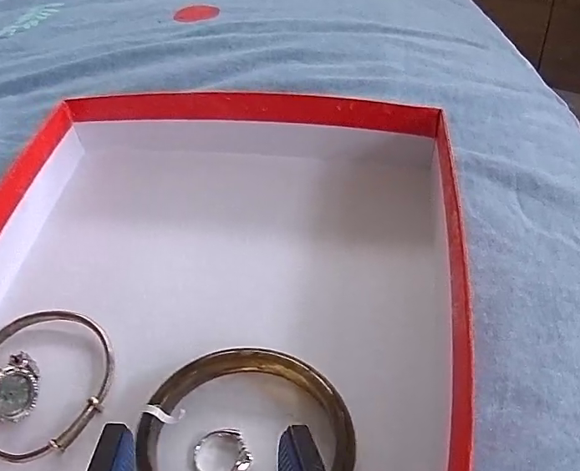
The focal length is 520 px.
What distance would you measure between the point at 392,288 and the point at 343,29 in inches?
11.44

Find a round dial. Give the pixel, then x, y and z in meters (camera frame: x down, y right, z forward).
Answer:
[5, 393], at (0.061, -0.112, 0.176)

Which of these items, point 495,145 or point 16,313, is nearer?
point 16,313

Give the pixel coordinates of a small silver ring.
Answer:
[223, 454]

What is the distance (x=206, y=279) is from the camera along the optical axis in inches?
8.66

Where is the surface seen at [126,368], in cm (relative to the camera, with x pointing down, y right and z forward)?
(5.2, -6.3, 18.9)

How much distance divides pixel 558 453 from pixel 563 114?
0.31 meters

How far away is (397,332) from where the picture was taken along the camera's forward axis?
199 mm

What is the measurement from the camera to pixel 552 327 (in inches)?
8.01

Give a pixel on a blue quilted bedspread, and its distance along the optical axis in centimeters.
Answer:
(361, 70), 35.9 centimeters

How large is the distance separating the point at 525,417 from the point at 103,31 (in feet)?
1.49

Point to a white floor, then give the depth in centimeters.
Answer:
(252, 237), 23.7 centimeters

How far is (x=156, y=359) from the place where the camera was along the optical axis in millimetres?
192

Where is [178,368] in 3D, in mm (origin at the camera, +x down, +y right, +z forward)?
(51, -42, 189)

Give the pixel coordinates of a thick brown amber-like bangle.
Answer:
(340, 405)

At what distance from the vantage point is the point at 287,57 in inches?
14.75

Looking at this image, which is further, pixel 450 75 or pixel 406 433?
pixel 450 75

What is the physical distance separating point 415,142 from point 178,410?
6.53 inches

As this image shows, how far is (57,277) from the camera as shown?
0.22m

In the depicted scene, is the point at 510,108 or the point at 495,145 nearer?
the point at 495,145

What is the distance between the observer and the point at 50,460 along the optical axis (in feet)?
0.53

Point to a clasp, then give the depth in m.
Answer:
(103, 355), 0.193 m

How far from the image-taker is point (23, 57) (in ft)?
1.33
